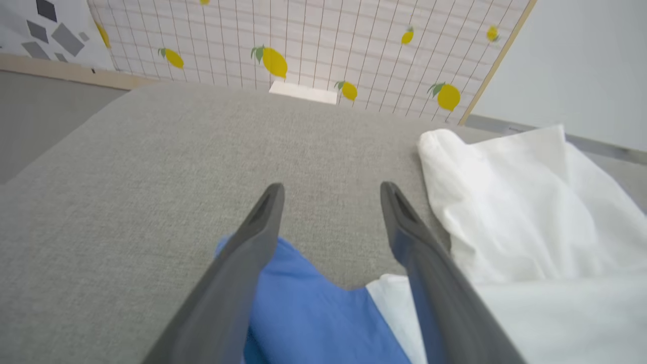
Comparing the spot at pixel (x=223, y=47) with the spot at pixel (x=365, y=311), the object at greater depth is the spot at pixel (x=223, y=47).
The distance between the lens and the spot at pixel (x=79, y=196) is 19.5 cm.
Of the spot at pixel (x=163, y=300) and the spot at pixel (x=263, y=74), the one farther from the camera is the spot at pixel (x=263, y=74).
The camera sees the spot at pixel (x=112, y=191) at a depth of 20.1 cm.
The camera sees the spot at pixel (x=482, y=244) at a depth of 19.3 cm.
